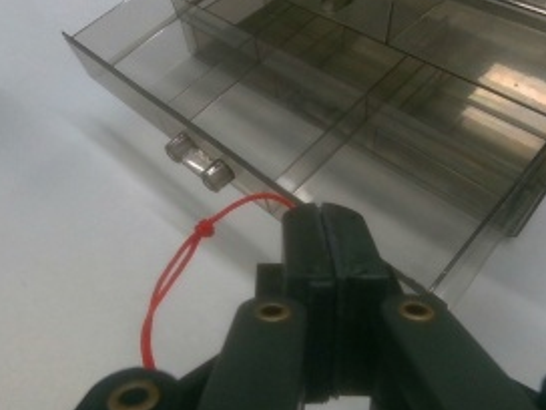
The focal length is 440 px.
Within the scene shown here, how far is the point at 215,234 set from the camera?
8.71 inches

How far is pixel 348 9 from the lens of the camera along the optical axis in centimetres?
18.3

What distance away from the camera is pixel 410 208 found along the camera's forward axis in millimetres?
220

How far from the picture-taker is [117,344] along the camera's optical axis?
0.632 feet

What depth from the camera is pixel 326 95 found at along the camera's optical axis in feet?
0.75

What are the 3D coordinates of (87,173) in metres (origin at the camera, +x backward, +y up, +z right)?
(-0.252, 0.018, -0.107)

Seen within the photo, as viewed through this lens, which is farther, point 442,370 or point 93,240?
point 93,240

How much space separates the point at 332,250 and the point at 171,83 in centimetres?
23.6

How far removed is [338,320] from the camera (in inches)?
3.14

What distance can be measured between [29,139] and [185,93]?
0.10m

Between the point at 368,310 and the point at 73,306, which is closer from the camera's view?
the point at 368,310

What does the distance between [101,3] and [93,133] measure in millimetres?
153

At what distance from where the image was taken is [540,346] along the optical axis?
17.6 centimetres

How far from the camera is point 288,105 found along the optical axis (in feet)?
0.86

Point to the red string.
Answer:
(181,264)

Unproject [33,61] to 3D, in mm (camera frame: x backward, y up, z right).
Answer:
(-321, 106, -176)

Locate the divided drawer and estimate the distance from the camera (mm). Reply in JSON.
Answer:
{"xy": [276, 119], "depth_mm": 264}

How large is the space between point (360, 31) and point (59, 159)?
18.7 centimetres

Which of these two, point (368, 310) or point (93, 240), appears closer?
point (368, 310)
